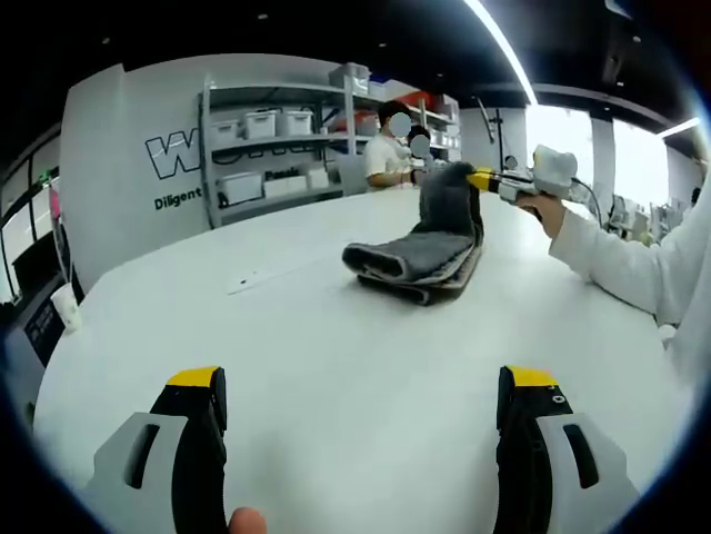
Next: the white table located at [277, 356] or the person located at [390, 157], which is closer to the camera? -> The white table is closer.
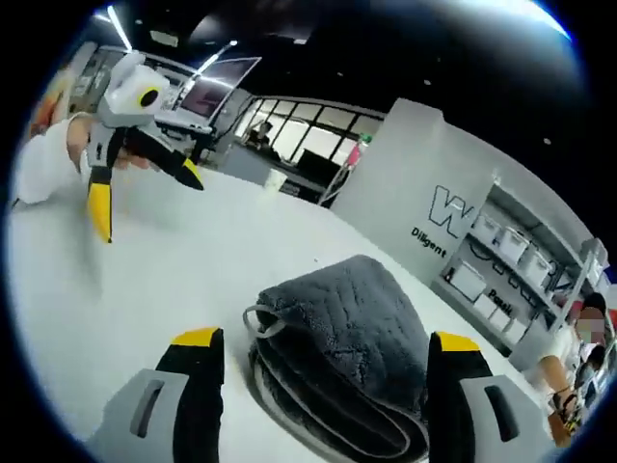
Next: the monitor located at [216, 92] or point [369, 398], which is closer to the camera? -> Point [369, 398] is closer.
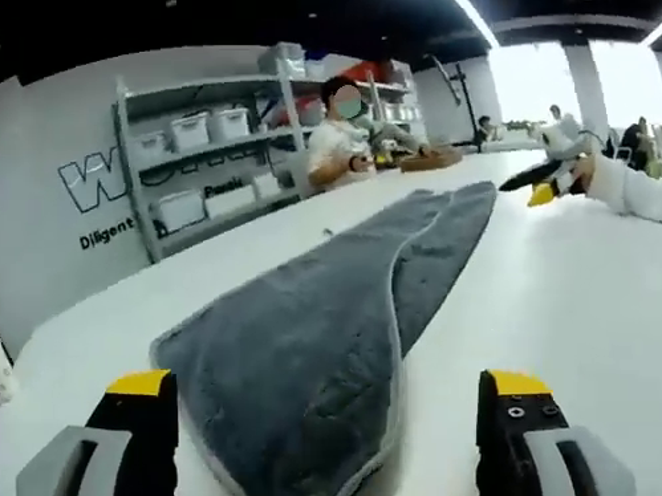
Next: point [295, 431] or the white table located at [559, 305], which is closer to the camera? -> Point [295, 431] is closer.
